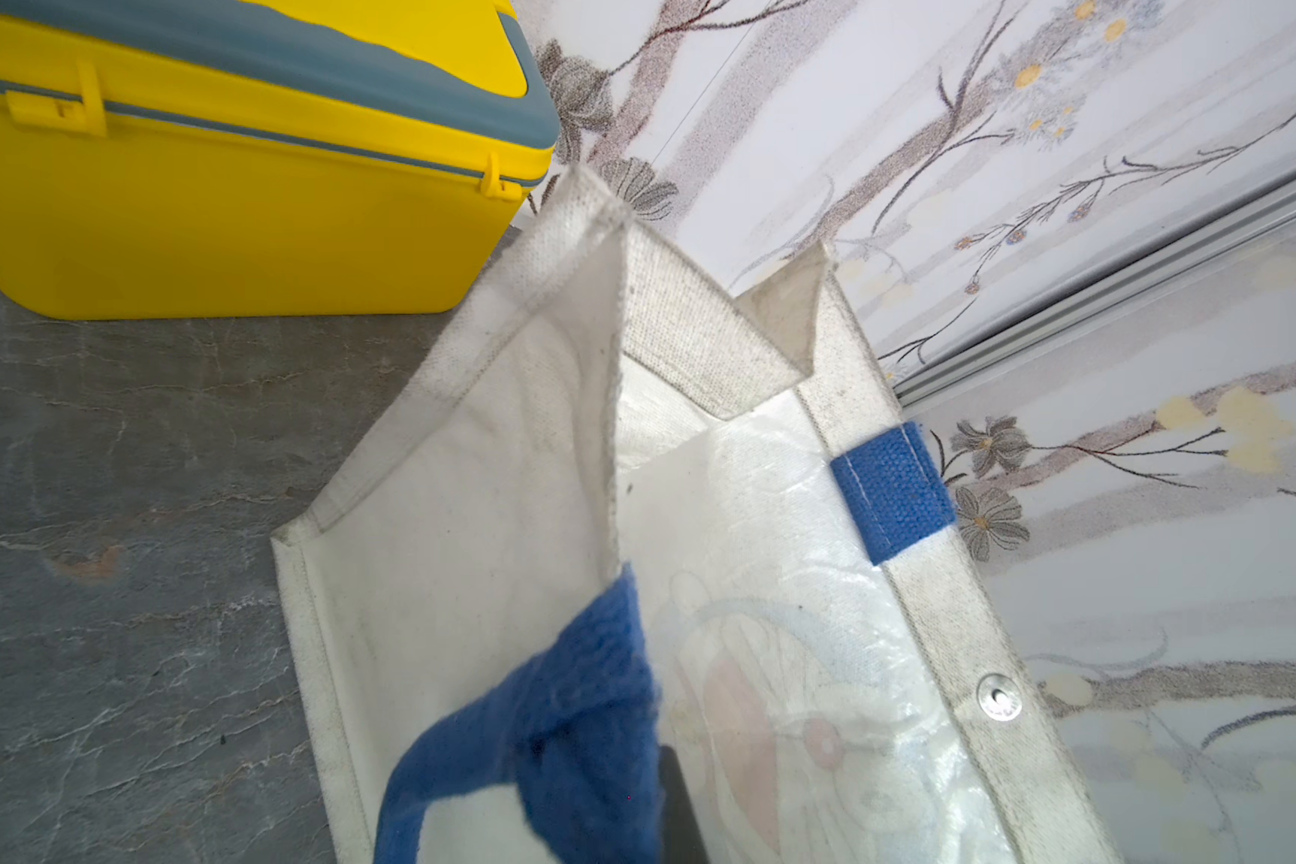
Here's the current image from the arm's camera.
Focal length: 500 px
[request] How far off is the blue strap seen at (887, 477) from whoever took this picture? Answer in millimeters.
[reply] Roughly 192 millimeters
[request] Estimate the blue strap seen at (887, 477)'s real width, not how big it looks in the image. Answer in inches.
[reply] Roughly 1.4 inches
